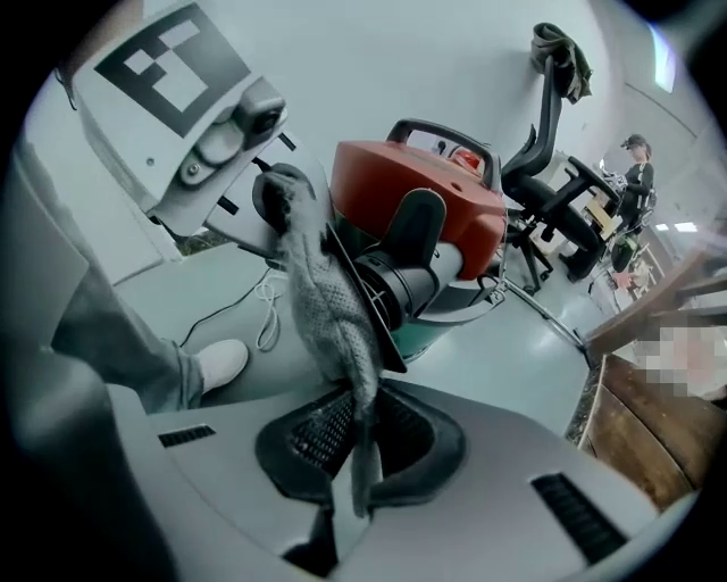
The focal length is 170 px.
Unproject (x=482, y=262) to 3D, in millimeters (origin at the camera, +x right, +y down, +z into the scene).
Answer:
(116, -31, 152)

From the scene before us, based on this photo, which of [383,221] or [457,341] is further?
[457,341]

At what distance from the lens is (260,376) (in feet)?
1.34

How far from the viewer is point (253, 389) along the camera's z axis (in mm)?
387

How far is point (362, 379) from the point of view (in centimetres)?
9.8

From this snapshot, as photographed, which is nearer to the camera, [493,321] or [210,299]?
[210,299]

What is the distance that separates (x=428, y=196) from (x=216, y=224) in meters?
0.12

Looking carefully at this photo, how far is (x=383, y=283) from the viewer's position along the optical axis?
10.8 cm

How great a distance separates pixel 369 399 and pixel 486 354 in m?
0.64

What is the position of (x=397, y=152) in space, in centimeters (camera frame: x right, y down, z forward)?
(3.0, -13.8, 14.1)

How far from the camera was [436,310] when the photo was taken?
18.7 centimetres

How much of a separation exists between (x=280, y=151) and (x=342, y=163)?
7.5 centimetres

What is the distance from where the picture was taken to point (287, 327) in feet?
1.62

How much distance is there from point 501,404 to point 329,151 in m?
1.12

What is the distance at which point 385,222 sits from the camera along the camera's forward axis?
146mm

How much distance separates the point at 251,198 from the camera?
89 millimetres

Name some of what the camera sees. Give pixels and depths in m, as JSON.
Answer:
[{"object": "dust bag", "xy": [324, 308], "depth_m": 0.093}]

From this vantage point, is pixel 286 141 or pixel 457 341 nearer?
pixel 286 141
